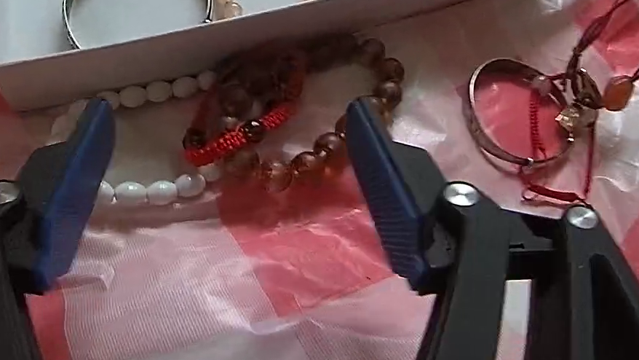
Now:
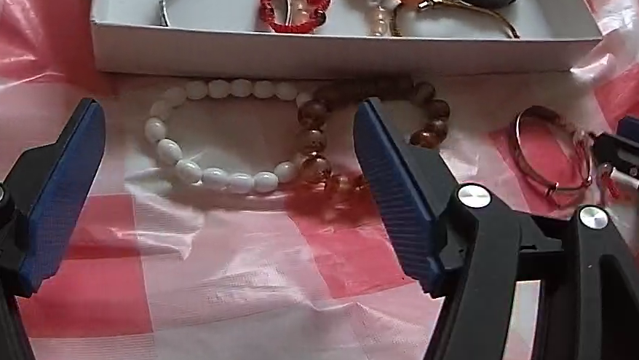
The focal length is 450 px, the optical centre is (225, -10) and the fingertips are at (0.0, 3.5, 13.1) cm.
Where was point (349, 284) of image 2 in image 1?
[297, 297]
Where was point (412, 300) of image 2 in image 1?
[375, 307]
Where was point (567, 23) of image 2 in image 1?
out of view
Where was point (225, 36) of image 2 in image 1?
[132, 44]
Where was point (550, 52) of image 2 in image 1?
out of view
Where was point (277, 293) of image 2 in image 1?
[212, 318]
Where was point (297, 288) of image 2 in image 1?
[234, 309]
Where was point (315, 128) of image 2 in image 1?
[240, 116]
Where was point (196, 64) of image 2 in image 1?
[104, 79]
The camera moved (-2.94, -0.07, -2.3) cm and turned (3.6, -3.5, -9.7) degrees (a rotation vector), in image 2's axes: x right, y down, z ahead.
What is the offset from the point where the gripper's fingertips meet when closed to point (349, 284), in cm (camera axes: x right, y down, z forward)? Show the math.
Same point in image 1: (297, 297)
Lens distortion: too large to triangulate
Depth ≈ 12.2 cm
Right of the camera ≈ 4.1 cm
Down from the camera ≈ 9.8 cm
Offset = (right, down, depth) - fingertips = (4.1, 9.8, 12.2) - (0.0, 3.5, 13.1) = (4.1, 6.3, -0.9) cm
Is that point where the fingertips would close? no
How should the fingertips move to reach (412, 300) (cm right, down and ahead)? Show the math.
Same point in image 1: (375, 307)
Lens distortion: too large to triangulate
Depth ≈ 11.6 cm
Right of the camera ≈ 6.3 cm
Down from the camera ≈ 10.5 cm
Offset = (right, down, depth) - fingertips = (6.3, 10.5, 11.6) - (0.0, 3.5, 13.1) = (6.3, 7.0, -1.5) cm
Is that point where the fingertips would close? no
